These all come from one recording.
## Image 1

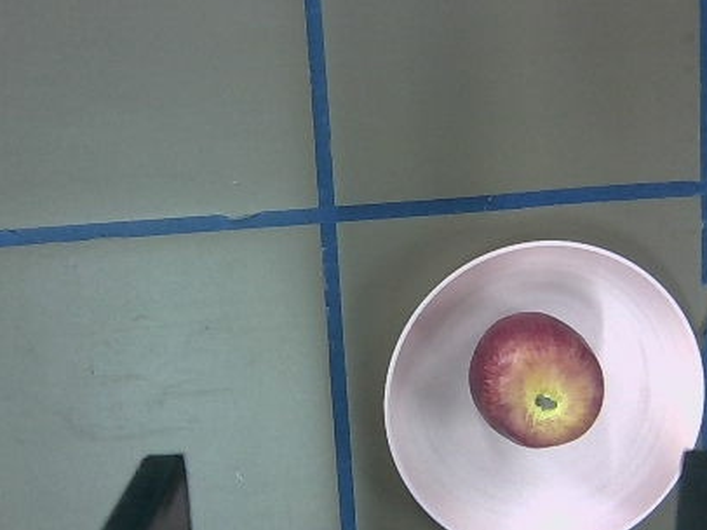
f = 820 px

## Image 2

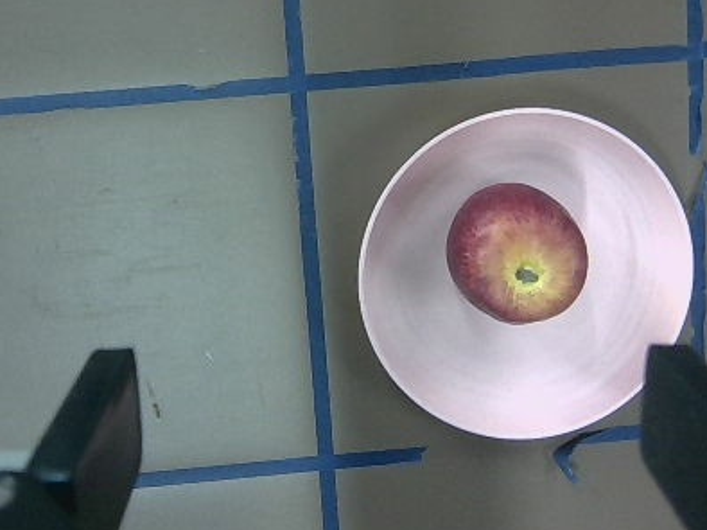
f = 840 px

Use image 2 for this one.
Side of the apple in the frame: right.
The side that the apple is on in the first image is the right.
